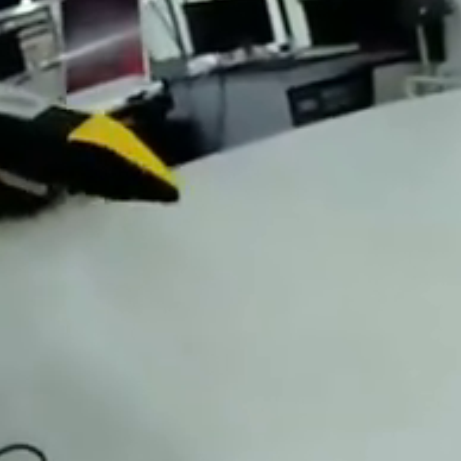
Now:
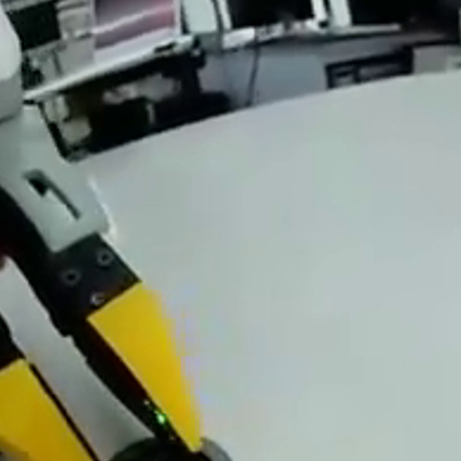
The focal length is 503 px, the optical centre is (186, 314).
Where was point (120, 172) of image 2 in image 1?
[109, 218]
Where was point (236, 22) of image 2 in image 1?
[198, 48]
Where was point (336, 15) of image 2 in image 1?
[296, 37]
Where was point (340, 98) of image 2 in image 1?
[316, 132]
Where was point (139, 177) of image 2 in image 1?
[121, 230]
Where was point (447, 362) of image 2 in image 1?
[409, 409]
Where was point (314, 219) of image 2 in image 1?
[289, 276]
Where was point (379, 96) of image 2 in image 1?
[352, 127]
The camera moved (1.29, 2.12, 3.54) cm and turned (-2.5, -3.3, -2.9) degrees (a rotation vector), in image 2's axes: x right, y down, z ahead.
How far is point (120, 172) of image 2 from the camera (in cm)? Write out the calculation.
Match in image 1: (109, 218)
Lens distortion: too large to triangulate
Depth ~ 50.3 cm
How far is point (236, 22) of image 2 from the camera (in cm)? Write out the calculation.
Match in image 1: (198, 48)
Lens distortion: too large to triangulate
Depth ~ 233.2 cm
